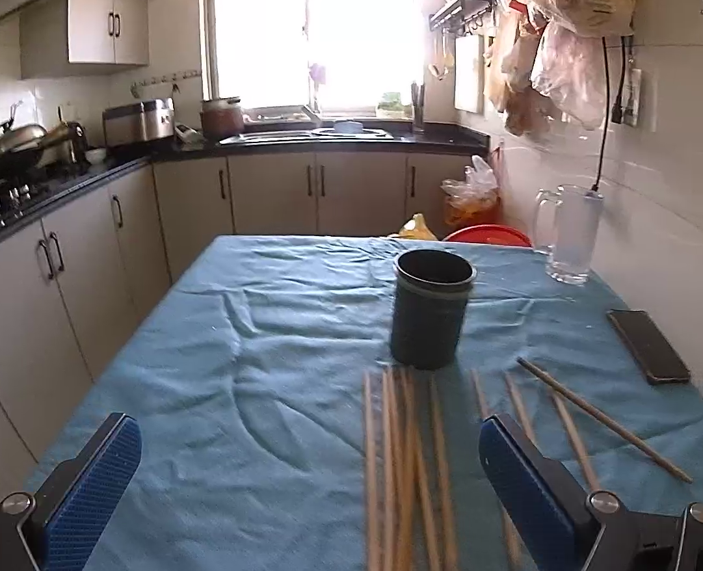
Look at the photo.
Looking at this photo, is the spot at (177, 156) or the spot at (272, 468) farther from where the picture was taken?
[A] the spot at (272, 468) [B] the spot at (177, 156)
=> [B]
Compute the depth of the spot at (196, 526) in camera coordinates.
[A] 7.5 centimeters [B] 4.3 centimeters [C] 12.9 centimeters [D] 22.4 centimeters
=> [D]
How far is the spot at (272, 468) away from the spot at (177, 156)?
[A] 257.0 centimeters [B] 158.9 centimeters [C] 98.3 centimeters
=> [B]
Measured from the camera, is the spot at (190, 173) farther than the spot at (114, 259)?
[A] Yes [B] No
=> [A]
